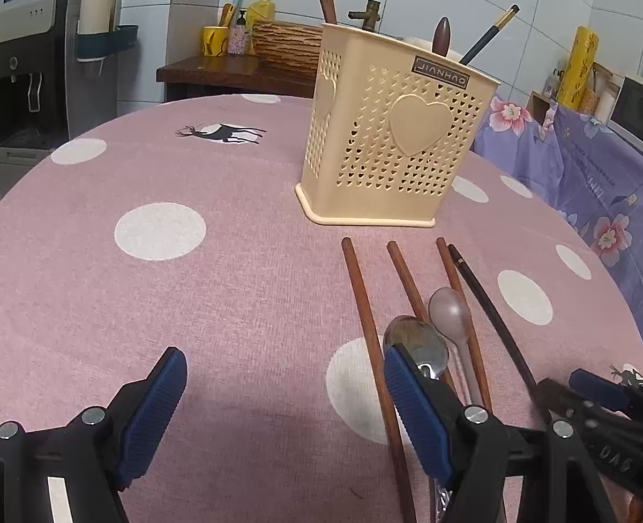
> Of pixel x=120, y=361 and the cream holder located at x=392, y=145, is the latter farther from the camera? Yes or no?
yes
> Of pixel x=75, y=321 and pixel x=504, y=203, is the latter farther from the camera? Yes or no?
yes
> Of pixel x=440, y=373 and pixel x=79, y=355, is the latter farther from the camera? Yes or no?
no
